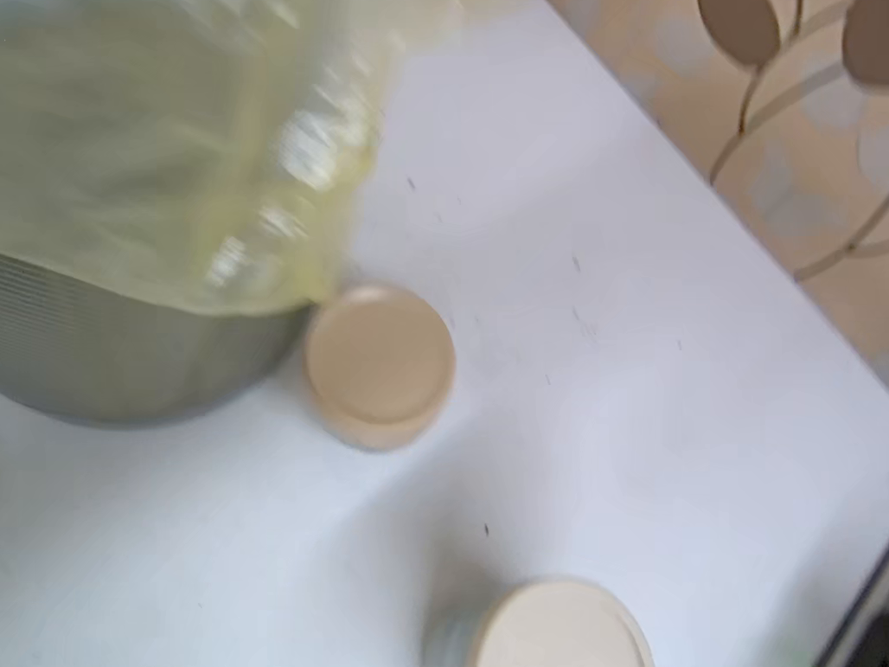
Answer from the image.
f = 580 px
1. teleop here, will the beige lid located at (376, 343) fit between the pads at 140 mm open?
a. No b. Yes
b
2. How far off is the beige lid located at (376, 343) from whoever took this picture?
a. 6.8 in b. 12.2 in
b
